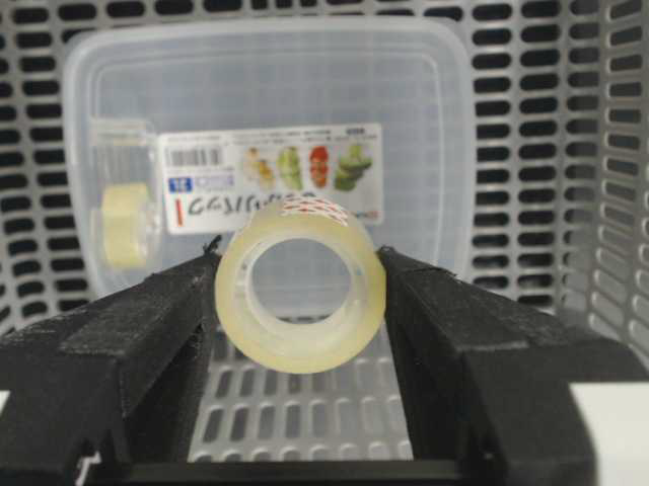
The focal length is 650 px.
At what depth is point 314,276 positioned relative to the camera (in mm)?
358

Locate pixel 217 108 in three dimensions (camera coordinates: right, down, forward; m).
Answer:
(-0.048, -0.066, 0.328)

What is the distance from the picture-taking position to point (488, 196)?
40.0cm

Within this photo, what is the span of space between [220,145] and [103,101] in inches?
2.39

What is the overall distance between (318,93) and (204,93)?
0.058 metres

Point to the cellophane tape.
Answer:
(235,305)

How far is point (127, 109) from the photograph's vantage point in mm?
321

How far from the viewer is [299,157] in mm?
329

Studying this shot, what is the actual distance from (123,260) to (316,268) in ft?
0.344

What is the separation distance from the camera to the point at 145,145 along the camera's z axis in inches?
12.71

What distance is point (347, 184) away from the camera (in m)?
0.333

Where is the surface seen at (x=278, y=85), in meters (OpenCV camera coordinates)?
(-0.017, -0.078, 0.326)

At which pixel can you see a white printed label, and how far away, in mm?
(276, 170), 330 mm

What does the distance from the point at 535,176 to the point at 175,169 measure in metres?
0.218

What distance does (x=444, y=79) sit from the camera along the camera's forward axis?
32.4cm

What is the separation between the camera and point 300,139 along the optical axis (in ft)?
1.073
